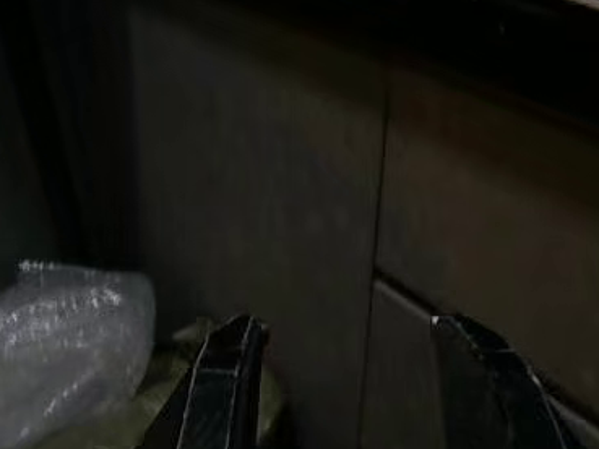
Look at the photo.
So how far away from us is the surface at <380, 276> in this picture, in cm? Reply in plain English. In camera coordinates, the surface at <380, 276> has a depth of 52.3 cm.
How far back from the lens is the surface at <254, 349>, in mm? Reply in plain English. Measured from the camera, the surface at <254, 349> is 95 mm away.
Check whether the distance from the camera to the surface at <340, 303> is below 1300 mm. Yes.
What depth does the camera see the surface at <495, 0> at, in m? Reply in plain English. The camera sees the surface at <495, 0> at a depth of 0.337 m.
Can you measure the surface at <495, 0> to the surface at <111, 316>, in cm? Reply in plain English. The segment joining the surface at <495, 0> and the surface at <111, 316> has a length of 51.7 cm.
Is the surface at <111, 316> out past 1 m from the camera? No.
